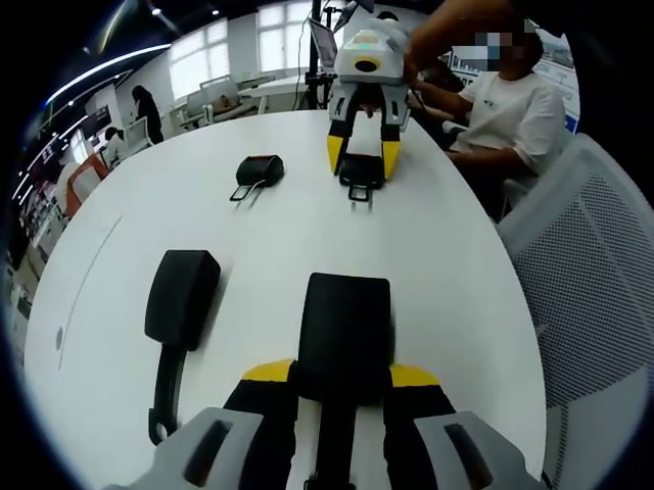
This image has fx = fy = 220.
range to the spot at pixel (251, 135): 0.388 m
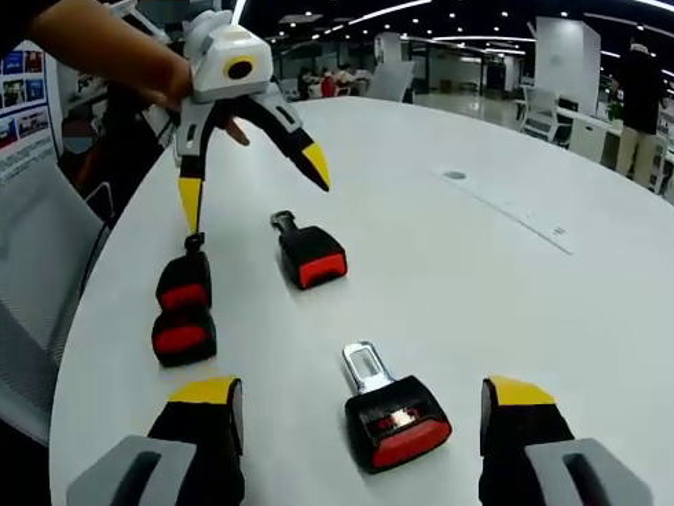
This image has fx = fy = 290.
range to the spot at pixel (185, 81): 0.229 m
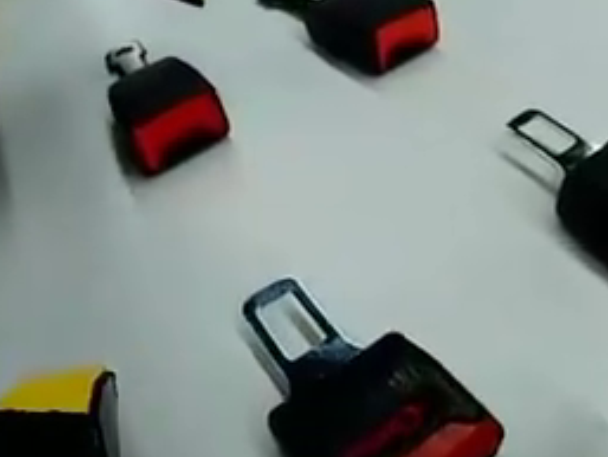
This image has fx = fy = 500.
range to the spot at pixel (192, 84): 0.231 m
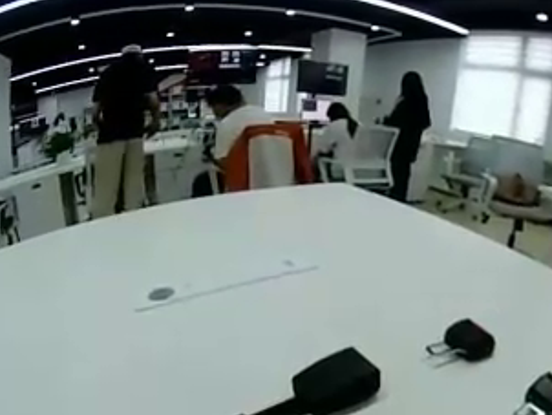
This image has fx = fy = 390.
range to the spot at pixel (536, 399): 0.281 m
